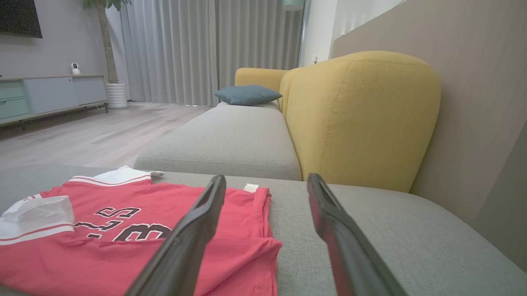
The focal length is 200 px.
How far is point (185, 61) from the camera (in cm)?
346.5
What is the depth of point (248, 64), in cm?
347.4
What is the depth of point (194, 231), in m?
0.08
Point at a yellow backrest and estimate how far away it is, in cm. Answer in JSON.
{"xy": [364, 95], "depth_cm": 49.8}
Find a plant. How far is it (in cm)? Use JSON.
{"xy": [112, 73], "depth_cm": 291.1}
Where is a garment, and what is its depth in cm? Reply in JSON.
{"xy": [85, 230], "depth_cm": 27.4}
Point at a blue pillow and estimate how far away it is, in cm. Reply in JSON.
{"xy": [246, 95], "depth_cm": 169.3}
